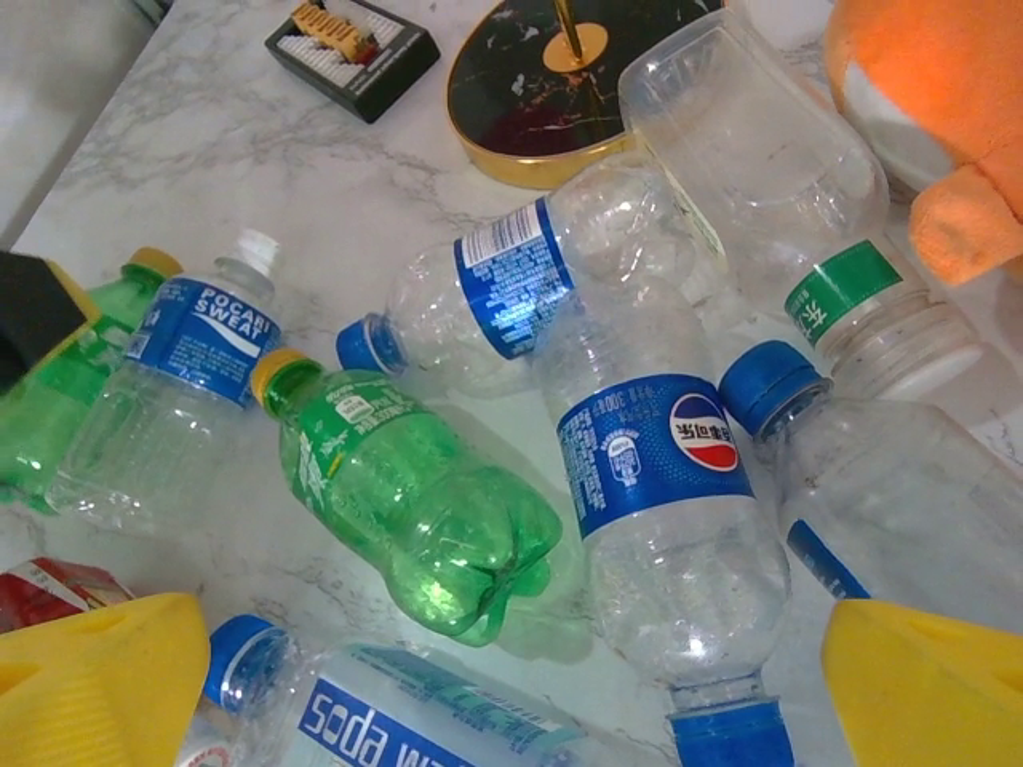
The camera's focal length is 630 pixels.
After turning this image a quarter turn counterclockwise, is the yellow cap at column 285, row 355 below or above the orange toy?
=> below
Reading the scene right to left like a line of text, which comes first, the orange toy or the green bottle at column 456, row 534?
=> the orange toy
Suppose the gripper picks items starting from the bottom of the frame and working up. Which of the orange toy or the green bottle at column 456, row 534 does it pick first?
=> the green bottle
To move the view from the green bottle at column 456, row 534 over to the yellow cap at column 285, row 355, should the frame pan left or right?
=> left
